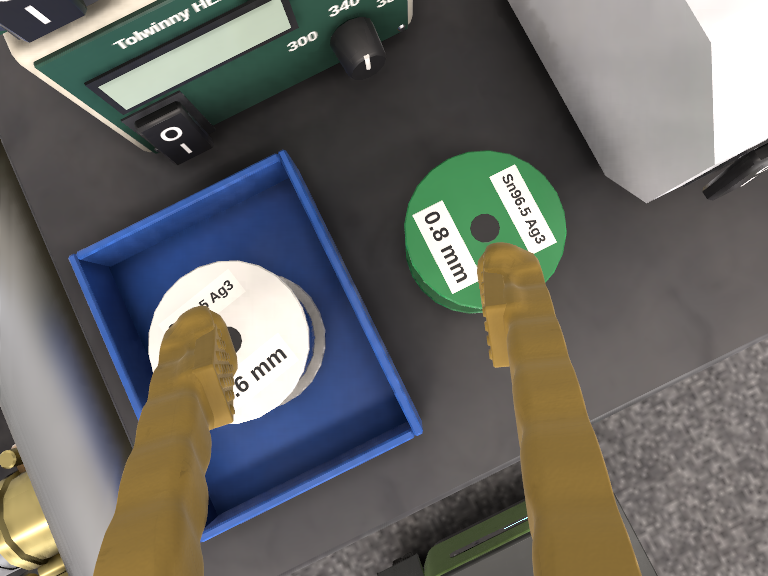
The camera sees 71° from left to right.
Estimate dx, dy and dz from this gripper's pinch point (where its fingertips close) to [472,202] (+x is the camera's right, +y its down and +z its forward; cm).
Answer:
(4.6, -4.3, 4.7)

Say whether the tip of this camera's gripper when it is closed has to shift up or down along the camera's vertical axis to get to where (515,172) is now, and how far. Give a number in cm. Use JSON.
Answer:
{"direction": "up", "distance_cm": 5.5}

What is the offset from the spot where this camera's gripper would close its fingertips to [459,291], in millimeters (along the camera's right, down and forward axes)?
(40, -6, 44)

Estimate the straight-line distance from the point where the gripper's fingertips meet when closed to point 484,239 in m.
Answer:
0.073

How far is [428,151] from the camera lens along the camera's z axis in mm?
269

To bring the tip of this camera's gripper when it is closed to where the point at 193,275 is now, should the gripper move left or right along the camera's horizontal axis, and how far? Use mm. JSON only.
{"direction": "left", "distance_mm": 68}

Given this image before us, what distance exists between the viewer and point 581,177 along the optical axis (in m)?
0.264

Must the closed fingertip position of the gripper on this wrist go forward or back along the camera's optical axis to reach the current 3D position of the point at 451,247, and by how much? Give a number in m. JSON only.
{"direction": "forward", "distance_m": 0.045}

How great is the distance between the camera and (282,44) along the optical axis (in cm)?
23.0

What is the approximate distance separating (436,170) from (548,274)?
6.2 centimetres

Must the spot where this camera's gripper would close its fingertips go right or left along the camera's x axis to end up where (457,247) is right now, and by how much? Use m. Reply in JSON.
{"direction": "right", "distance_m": 0.039}

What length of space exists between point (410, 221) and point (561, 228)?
0.061m

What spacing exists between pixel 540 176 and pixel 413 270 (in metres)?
0.075

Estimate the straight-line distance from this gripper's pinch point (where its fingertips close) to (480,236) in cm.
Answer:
7.2

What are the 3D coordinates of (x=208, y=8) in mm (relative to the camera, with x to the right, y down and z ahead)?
(-63, -100, 191)

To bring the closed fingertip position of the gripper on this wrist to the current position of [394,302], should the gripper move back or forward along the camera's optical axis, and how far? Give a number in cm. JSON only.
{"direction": "forward", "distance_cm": 9.0}

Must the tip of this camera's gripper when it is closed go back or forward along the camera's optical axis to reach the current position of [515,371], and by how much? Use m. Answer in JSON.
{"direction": "back", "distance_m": 0.063}

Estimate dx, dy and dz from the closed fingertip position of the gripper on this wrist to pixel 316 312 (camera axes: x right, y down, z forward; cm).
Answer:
(-2.3, 0.4, 8.4)

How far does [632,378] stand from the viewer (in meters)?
0.254

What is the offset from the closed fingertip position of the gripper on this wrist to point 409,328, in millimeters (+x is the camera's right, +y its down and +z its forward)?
(22, 12, 88)
